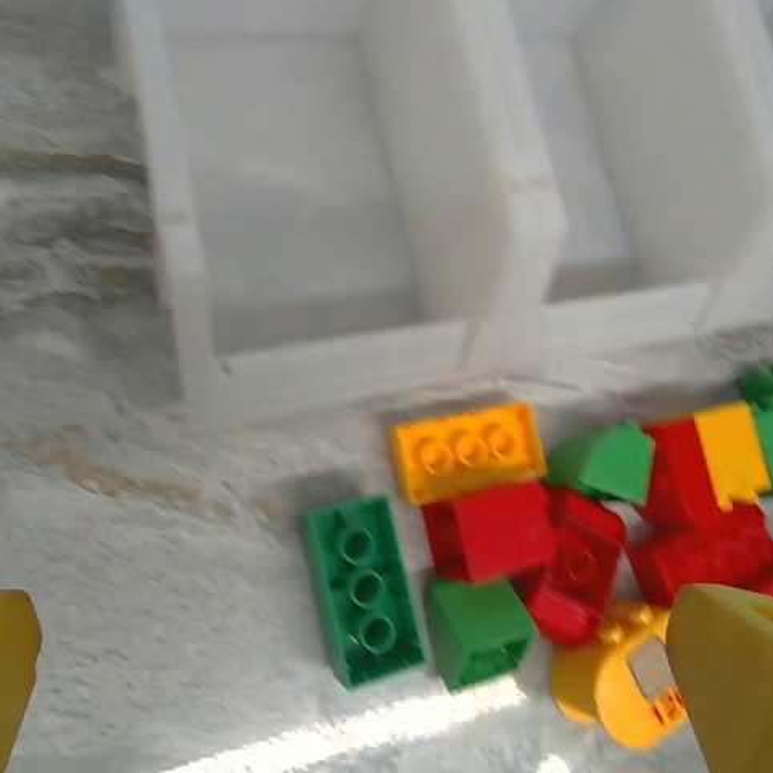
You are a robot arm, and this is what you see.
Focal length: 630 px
Treating the picture as a map oriented with south at the top, which is further south: the green cube located at (x=607, y=462) or the green brick located at (x=367, y=612)?
the green cube
After a top-bottom mirror of this image, would the green cube located at (x=607, y=462) sit in the left or right half?
right
Which direction, right or left as seen in the image, should the green cube located at (x=607, y=462) be nudged to get it closer to the green brick located at (x=367, y=612)?
left
Which of the green brick located at (x=367, y=612) or the green cube located at (x=607, y=462) would a wiper moving downward from the image's top border reach sooner?
the green cube
